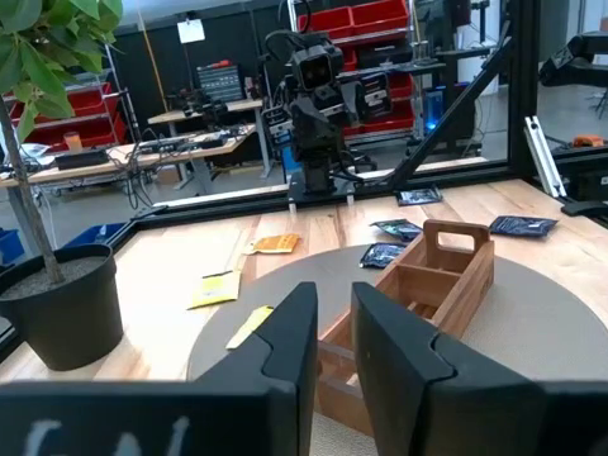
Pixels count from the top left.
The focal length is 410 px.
Prompt: What is the distance between the camera and the spot at 447,196?
Response: The spot at 447,196 lies at roughly 71.2 centimetres from the camera.

Prompt: For this image, determine the depth of the spot at 327,99.
Response: The distance between the camera and the spot at 327,99 comes out to 58.0 centimetres.

Prompt: From where this photo was taken, how far away is the spot at 516,222?
Response: In this image, the depth of the spot at 516,222 is roughly 56.7 centimetres.

Prompt: What is the distance between the camera and the spot at 343,98?
Response: In this image, the depth of the spot at 343,98 is roughly 57.0 centimetres.

Prompt: Do you think the spot at 424,297 or the spot at 115,227 is closer to the camera?
Response: For the spot at 424,297 versus the spot at 115,227, closer to the camera is the spot at 424,297.

Prompt: How far into the scene is the spot at 229,65, counting from the camera?
Response: The scene depth at the spot at 229,65 is 365.7 centimetres.

Prompt: What is the Euclidean distance between the spot at 115,227 and the spot at 229,65?
Response: The estimated distance from the spot at 229,65 to the spot at 115,227 is 173.8 centimetres.

